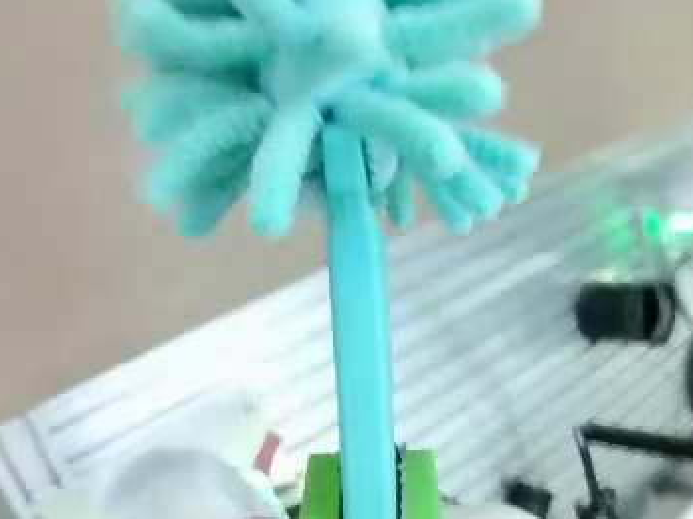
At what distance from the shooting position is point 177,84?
121mm

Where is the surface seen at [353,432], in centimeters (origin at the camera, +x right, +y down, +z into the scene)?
(0.1, 2.8, 11.6)

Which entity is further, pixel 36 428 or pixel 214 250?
pixel 36 428

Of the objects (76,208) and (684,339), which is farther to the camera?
(684,339)

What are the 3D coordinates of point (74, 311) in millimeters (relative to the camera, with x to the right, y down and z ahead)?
(-177, 32, 444)

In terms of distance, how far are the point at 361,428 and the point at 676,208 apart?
0.96 m

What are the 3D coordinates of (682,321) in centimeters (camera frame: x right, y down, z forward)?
(49.4, 8.6, 97.8)

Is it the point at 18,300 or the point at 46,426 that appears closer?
the point at 18,300

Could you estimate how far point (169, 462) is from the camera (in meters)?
0.59

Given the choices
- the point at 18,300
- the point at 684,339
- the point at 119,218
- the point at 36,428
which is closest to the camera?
the point at 18,300

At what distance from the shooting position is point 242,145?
0.12 metres

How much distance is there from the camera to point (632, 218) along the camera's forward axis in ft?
3.09

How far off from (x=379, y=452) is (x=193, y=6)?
8.1 cm

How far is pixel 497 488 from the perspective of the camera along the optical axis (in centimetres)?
80.1

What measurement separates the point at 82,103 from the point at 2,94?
0.05m

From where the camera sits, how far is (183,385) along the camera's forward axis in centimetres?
62.3

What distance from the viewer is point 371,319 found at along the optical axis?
0.12 meters

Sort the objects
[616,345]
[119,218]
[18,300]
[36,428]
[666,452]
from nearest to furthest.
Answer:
[18,300], [119,218], [36,428], [666,452], [616,345]

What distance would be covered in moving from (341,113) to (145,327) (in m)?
0.38

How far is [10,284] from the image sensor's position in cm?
42.4

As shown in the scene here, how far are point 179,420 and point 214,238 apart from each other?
8.20 inches

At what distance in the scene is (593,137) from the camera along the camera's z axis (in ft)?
2.27

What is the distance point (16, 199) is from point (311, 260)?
0.709 ft
